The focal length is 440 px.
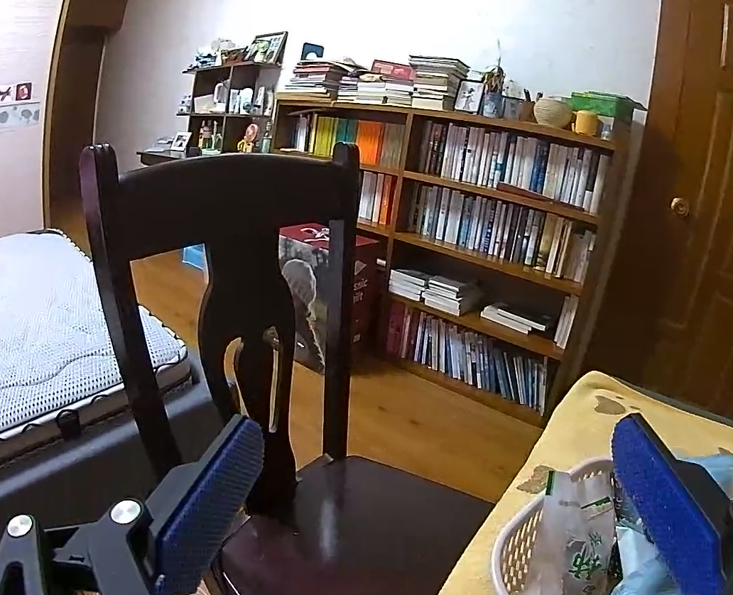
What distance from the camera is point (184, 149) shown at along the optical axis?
2.693 metres

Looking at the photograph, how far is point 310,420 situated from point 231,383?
1.005 metres

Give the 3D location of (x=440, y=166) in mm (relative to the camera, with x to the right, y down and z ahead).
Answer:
(282, -521, 1666)

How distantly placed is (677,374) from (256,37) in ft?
9.722

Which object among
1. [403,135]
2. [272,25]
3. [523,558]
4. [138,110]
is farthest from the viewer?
[138,110]

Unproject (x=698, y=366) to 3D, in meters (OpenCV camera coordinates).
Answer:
(1.280, 0.278, 1.330)

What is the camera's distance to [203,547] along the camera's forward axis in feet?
0.254

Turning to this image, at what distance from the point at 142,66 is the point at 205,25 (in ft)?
3.993

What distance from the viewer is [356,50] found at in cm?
196.6

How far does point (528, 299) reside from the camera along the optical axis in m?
1.666

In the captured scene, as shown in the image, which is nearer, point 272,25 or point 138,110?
point 272,25

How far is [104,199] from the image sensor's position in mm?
351

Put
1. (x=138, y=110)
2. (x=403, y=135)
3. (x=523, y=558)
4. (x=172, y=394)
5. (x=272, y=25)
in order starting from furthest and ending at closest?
(x=138, y=110) → (x=272, y=25) → (x=403, y=135) → (x=172, y=394) → (x=523, y=558)

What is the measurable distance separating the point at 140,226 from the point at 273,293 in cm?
21.9

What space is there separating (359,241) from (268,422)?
4.073 feet

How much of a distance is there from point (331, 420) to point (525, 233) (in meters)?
1.090

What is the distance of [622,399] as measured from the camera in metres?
0.439

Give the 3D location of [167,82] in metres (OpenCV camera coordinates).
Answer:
(-1.769, -1.807, 3.149)

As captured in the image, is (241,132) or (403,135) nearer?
(403,135)

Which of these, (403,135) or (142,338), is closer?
(142,338)

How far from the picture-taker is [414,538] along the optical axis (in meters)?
0.601

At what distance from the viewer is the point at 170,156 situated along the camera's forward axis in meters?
2.597

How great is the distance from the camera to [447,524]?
0.630 m
